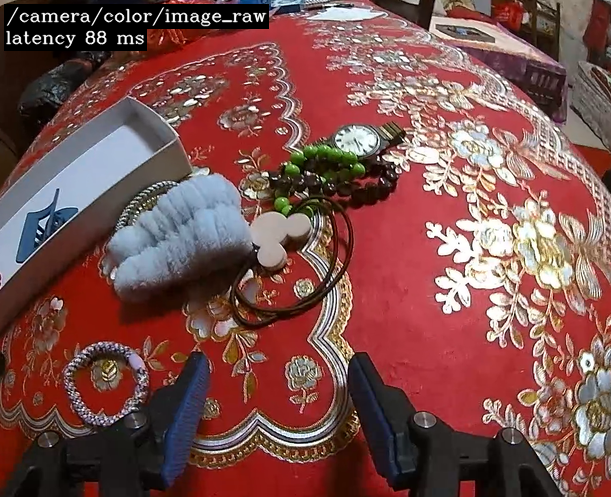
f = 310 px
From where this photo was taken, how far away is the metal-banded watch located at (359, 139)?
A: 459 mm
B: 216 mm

B

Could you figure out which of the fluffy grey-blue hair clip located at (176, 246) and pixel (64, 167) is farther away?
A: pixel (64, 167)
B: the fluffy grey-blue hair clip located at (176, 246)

A

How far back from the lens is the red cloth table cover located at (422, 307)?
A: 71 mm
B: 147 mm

B

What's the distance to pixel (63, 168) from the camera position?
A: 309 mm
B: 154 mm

A

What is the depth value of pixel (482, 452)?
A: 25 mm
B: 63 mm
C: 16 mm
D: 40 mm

B

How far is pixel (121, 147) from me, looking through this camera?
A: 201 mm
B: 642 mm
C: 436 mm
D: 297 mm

D

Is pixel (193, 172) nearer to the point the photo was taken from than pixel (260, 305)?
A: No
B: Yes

A

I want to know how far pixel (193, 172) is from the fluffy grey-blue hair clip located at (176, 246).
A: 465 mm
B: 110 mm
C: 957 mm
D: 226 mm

B

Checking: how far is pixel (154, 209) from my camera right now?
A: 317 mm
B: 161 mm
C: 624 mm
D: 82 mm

B

